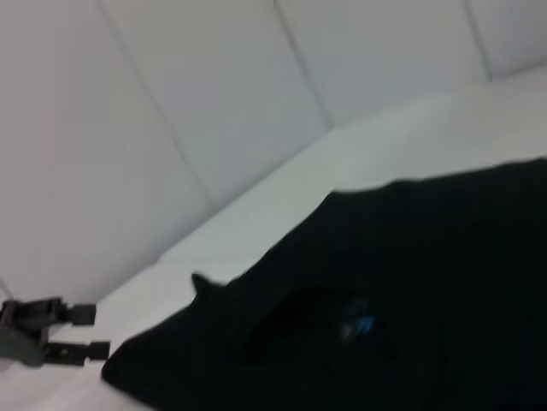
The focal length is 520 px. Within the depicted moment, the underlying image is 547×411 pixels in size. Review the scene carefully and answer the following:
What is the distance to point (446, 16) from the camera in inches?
36.51

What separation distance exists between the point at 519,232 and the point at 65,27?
782 millimetres

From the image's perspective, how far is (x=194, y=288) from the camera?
644 mm

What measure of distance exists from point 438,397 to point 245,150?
839 millimetres

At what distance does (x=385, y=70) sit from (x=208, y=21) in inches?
14.73

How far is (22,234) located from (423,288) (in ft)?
2.13

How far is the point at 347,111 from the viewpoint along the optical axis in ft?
3.88

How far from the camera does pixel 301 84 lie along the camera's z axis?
3.925 ft

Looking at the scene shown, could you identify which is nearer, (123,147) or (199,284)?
(199,284)

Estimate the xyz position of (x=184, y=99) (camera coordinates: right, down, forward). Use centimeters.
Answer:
(-18.4, -20.9, 100.9)

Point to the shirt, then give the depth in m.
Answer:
(427, 274), 0.436 m

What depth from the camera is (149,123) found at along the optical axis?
962 millimetres

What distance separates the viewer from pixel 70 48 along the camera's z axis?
880 mm

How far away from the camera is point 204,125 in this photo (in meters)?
1.03

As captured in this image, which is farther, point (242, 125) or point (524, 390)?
point (242, 125)

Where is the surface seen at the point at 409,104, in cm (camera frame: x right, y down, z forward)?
(26.8, -20.9, 106.4)

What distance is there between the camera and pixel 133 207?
931 mm

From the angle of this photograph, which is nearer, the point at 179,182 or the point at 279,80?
the point at 179,182
